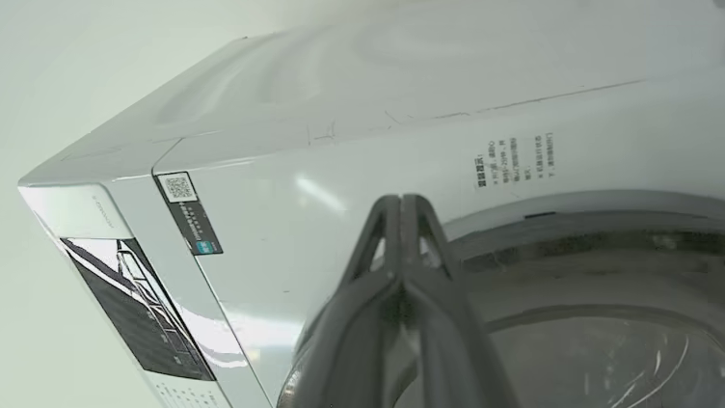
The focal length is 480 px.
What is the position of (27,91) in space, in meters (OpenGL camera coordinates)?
(-0.695, 0.235, -1.010)

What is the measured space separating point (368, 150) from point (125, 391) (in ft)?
4.882

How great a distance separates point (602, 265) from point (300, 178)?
18.9 cm

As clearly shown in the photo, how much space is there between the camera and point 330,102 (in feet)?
1.163

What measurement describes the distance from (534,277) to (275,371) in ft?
0.785

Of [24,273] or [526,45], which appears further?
[24,273]

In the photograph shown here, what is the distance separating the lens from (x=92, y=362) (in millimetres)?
1427

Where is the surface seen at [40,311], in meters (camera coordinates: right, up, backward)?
(-0.873, -0.290, -1.346)

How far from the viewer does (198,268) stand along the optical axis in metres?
0.359

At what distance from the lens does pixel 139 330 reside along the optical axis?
41.9cm

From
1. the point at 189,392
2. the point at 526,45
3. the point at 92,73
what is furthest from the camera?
the point at 92,73

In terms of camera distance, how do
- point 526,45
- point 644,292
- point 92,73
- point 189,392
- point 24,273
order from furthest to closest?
point 24,273
point 92,73
point 189,392
point 526,45
point 644,292

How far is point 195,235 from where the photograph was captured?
0.343m

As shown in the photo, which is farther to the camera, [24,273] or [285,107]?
[24,273]

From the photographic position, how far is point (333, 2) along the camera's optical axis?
830mm

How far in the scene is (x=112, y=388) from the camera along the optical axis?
1.477 meters

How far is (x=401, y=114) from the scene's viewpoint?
0.976 ft

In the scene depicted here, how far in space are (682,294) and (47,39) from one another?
1.118 meters

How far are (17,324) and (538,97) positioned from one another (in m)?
1.598

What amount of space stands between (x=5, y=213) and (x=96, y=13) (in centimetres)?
59.0

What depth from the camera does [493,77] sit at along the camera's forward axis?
1.045 feet

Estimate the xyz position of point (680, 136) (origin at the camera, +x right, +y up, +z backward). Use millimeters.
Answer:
(186, 39, -264)
